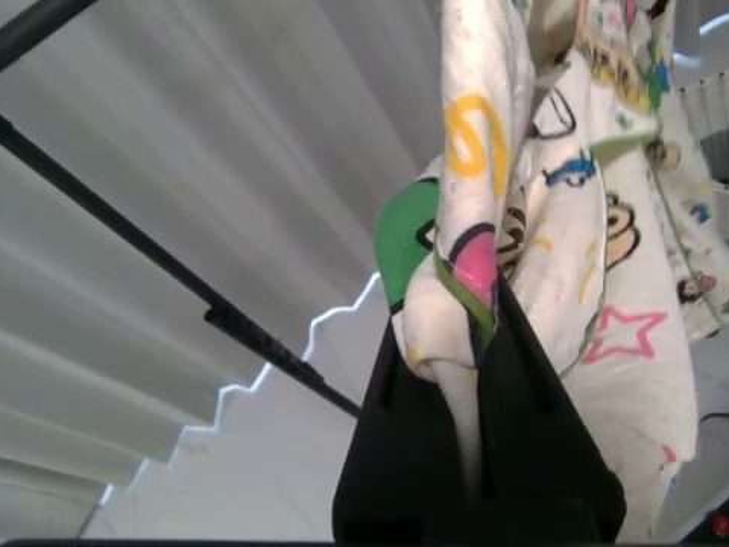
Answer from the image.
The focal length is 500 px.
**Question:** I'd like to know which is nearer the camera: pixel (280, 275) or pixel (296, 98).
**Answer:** Pixel (296, 98)

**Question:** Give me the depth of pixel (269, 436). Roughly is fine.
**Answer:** 154 cm

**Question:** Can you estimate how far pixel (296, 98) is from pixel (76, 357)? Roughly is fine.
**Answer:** 89 cm

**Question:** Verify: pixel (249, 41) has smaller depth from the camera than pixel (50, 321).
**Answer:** Yes

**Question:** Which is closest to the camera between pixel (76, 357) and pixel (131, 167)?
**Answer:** Pixel (131, 167)

